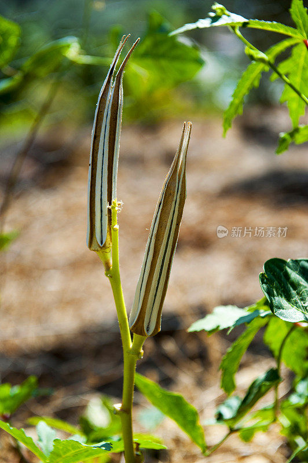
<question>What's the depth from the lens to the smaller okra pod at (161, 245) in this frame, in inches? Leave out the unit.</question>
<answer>16.5</answer>
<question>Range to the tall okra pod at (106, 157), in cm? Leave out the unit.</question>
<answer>42.9</answer>
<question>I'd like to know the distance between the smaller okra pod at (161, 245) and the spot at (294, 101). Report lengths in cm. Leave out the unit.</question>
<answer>23.0</answer>
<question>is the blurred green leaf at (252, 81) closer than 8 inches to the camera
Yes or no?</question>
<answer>no</answer>
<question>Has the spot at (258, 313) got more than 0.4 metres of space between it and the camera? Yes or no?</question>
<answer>yes</answer>
